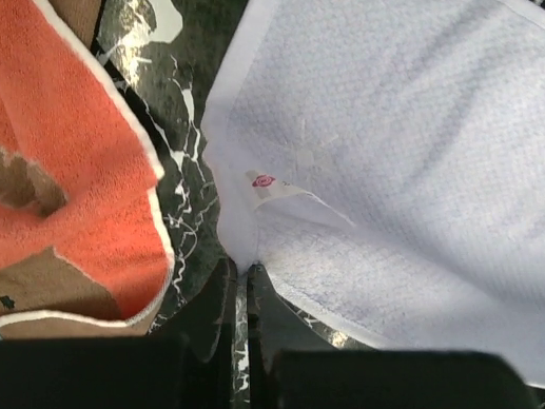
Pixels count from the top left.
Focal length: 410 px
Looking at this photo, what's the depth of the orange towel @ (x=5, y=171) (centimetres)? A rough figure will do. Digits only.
22

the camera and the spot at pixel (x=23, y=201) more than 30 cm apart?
No.

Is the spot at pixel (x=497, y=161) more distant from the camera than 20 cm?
Yes.

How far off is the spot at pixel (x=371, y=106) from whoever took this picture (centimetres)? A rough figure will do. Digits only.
22

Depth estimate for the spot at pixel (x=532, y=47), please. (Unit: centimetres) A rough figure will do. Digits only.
22

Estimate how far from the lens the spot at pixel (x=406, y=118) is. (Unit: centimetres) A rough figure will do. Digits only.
23

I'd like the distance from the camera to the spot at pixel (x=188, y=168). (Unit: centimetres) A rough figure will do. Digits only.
23

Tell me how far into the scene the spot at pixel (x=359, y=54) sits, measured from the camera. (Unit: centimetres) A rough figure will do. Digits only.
21

